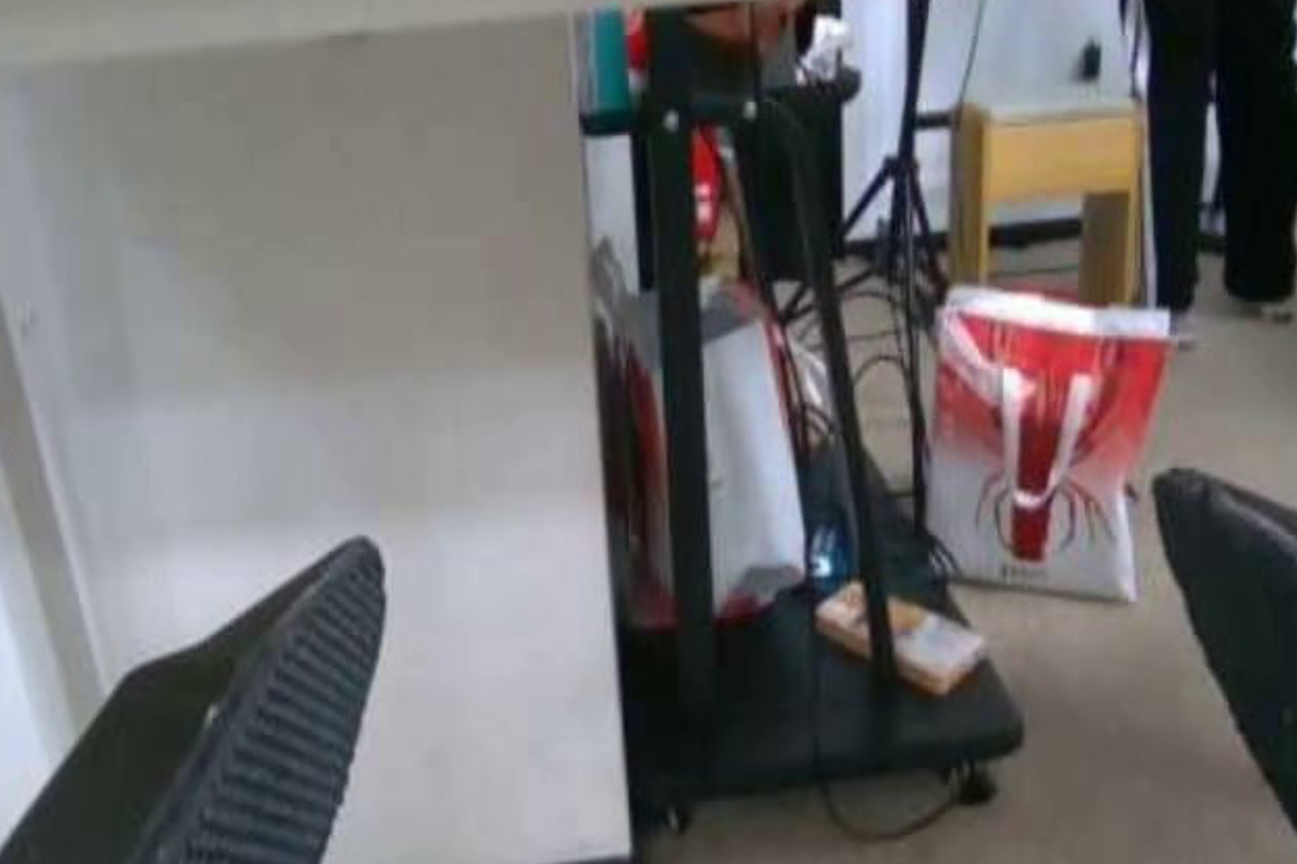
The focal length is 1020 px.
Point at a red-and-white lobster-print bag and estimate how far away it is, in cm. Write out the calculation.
Pixel: (1050, 382)
Opposite edges: (933, 429), (1139, 455)
Size in pixels = sqrt((1139 - 933)^2 + (455 - 429)^2) = 208 px
Physical size: about 26.9 cm
Depth = focal length * physical size / size in pixels = 1020 * 26.9 / 208 = 131.9 cm
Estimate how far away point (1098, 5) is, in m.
2.870
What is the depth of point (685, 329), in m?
0.991
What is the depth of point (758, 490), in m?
1.161
